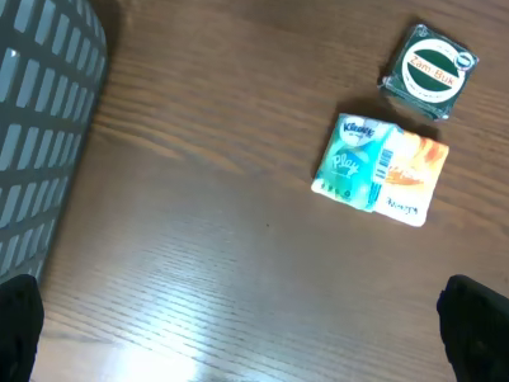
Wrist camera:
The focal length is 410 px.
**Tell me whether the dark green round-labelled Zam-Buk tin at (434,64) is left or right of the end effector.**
right

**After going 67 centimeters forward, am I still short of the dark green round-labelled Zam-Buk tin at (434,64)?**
No.

